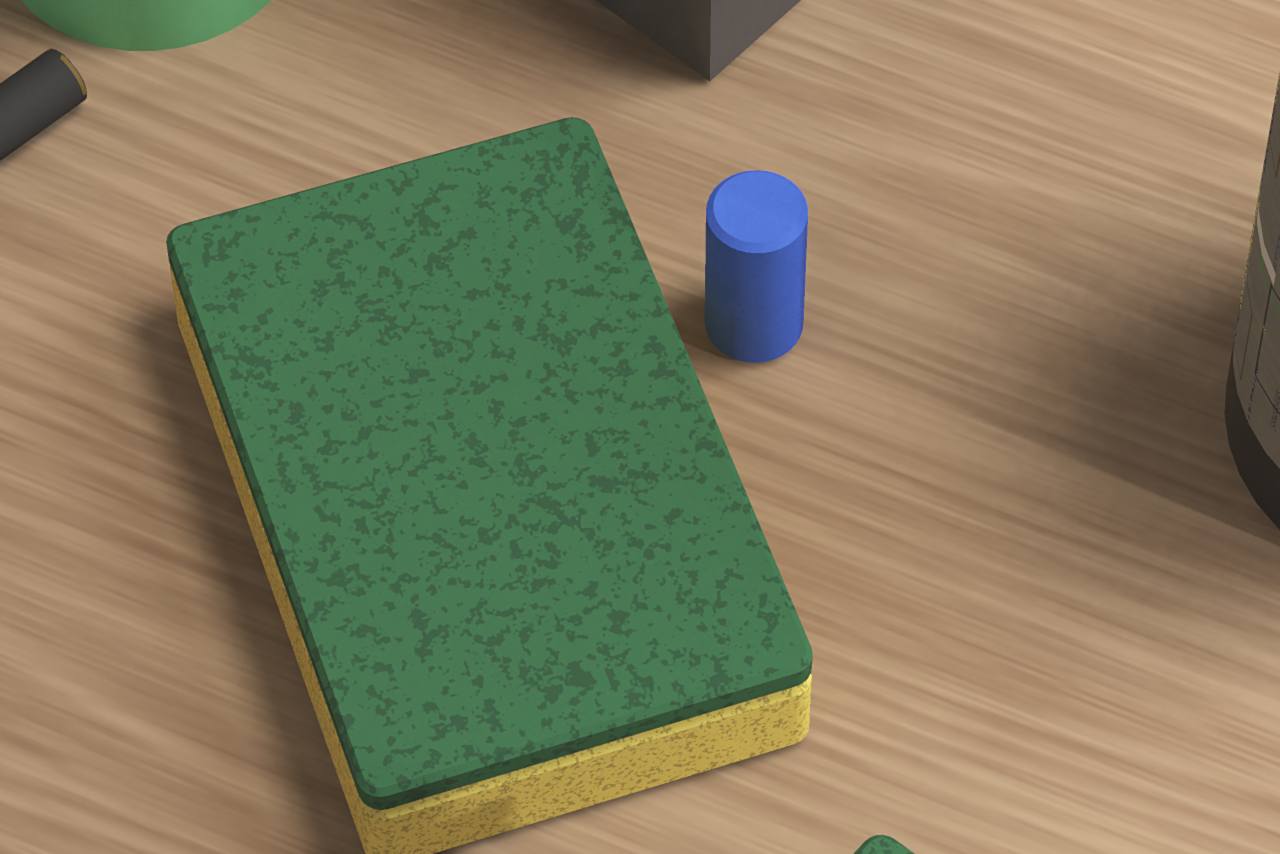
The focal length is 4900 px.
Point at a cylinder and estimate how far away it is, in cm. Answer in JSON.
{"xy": [755, 265], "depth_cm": 77.2}
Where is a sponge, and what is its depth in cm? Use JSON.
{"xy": [487, 490], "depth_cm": 75.4}
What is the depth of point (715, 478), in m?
0.755
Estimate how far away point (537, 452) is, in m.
0.758
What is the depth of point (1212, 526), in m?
0.779
